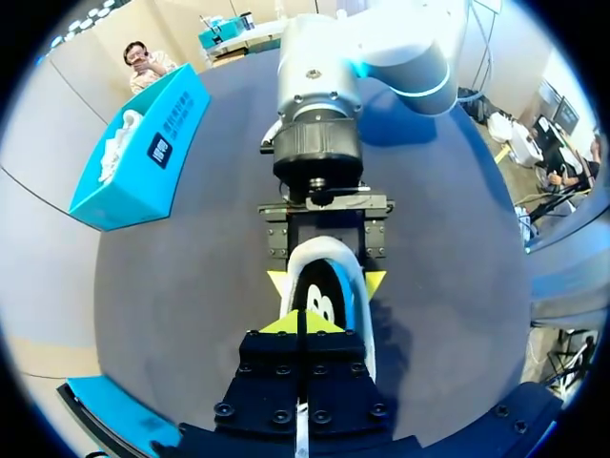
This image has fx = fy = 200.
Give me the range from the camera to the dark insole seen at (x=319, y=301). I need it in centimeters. approximately 12.4 cm
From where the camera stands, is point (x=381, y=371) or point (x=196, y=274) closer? point (x=381, y=371)
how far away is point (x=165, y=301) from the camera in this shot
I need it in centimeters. approximately 26.0 cm
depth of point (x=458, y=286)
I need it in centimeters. approximately 20.4 cm
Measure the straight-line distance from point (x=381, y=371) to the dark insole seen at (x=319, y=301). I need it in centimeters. approximately 16.4 cm
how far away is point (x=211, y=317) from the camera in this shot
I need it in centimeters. approximately 24.3 cm
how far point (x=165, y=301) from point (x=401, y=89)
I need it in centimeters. approximately 46.1 cm
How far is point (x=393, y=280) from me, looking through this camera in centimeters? approximately 22.4 cm
